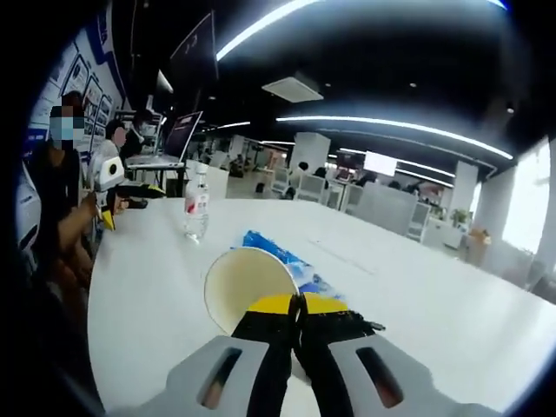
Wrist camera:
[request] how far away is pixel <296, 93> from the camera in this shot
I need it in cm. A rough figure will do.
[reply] 316 centimeters
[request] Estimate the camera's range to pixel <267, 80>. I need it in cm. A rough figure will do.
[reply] 312 centimeters
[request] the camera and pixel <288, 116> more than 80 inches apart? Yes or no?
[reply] yes
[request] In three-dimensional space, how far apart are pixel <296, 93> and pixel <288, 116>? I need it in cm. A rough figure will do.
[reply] 157 centimeters
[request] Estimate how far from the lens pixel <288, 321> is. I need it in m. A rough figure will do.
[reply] 0.08 meters
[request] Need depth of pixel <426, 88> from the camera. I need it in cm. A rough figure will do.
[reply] 188 centimeters
